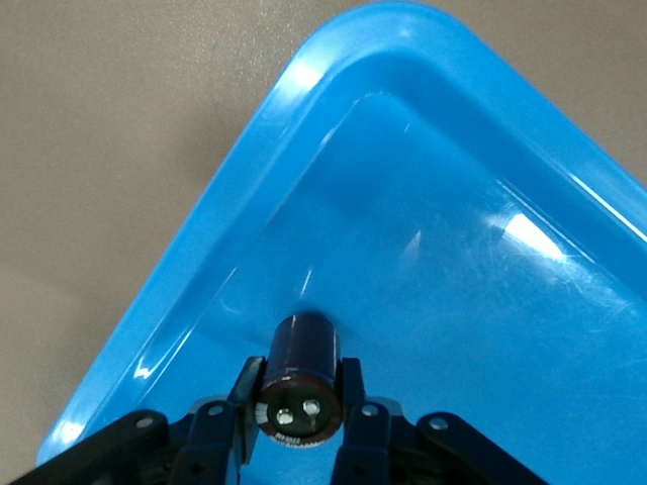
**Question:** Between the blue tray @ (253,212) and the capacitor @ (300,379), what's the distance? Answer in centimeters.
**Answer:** Around 6.2 cm.

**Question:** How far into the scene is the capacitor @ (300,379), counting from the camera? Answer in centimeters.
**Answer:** Around 12.7 cm.

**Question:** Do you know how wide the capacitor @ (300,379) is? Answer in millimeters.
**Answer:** Around 25 mm.

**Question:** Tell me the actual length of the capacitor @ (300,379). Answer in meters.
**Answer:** Around 0.052 m.

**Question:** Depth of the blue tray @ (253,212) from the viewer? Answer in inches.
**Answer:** Around 5.7 in.

